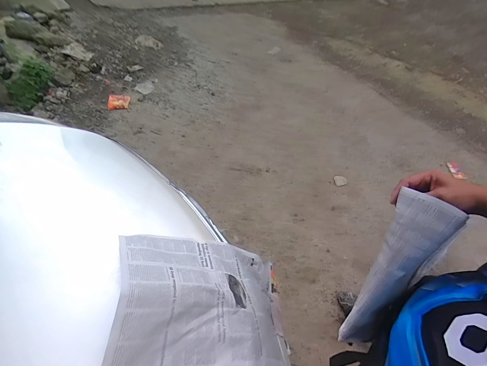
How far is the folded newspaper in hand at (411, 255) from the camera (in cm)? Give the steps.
Edges: (425, 193), (359, 342)
Actual size ≈ 28.6 cm
Size in the image = √((425 - 359)² + (342 - 193)²) = 163 px
Focal length ≈ 240 px
Depth = focal length × actual size / size in the image = 240 × 28.6 / 163 = 42.1 cm
